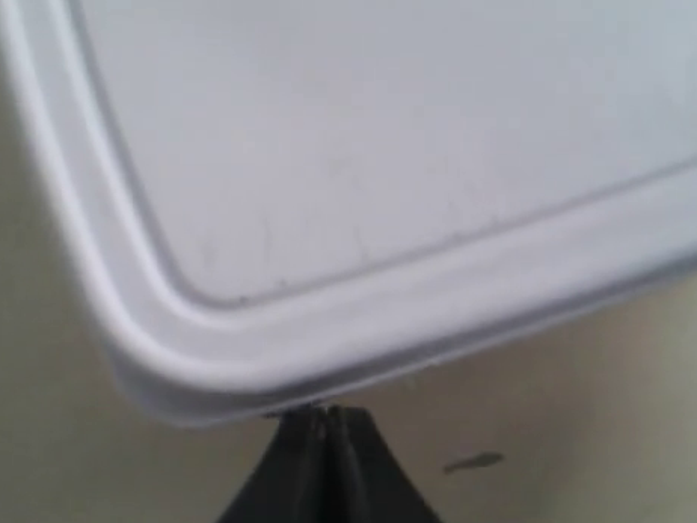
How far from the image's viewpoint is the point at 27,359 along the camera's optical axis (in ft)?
0.570

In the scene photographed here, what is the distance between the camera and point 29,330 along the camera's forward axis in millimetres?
175

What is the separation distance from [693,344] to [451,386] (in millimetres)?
58

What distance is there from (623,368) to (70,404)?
0.129 m

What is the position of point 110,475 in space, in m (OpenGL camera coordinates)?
(-0.054, -0.049, -0.167)

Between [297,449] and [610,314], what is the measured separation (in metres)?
0.108

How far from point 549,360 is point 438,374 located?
0.087 ft

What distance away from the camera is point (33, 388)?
172 mm

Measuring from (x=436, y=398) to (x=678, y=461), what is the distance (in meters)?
0.056

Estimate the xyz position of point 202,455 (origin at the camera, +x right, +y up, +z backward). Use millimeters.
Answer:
(-33, -45, -169)

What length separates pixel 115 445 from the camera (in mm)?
169

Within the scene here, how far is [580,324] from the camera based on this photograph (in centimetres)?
18.0

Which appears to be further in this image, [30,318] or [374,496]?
[30,318]

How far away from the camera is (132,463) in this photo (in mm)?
168

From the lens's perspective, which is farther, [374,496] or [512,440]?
[512,440]

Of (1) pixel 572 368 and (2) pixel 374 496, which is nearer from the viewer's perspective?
(2) pixel 374 496

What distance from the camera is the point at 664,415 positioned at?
6.86 inches

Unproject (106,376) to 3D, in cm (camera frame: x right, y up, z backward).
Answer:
(-5.7, -2.7, -17.3)

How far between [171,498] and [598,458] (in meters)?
0.097

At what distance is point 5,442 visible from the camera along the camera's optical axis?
0.169 metres

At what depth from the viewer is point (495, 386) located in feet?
0.575
